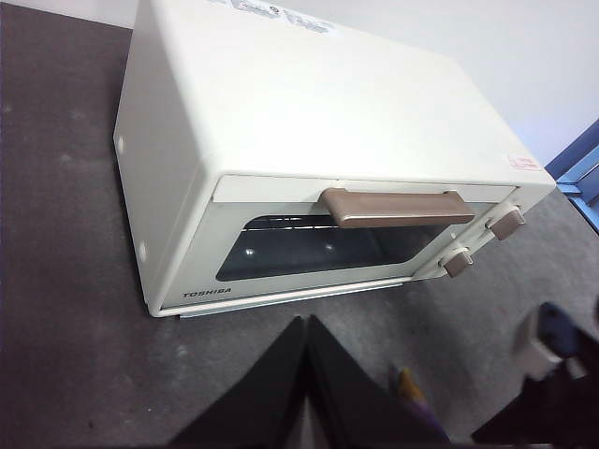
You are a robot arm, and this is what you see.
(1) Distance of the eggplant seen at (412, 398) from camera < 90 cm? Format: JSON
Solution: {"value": true}
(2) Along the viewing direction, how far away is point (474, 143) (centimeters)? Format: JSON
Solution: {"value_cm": 38.6}
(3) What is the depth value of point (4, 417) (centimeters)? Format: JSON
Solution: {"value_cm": 28.6}
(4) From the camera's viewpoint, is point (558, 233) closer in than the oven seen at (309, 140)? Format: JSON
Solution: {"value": false}
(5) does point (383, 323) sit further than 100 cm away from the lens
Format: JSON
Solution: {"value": false}
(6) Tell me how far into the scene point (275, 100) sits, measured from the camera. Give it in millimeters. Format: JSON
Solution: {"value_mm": 287}
